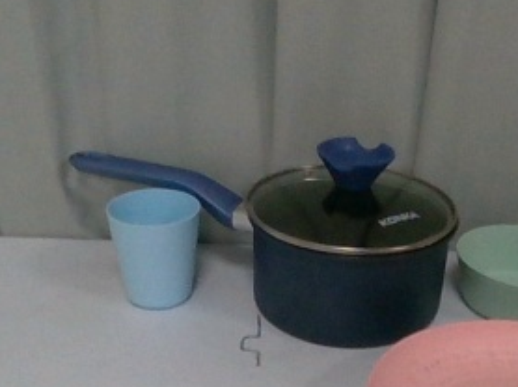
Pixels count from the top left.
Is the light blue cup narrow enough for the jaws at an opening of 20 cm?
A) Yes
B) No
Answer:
A
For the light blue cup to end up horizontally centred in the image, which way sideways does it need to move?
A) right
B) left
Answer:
A
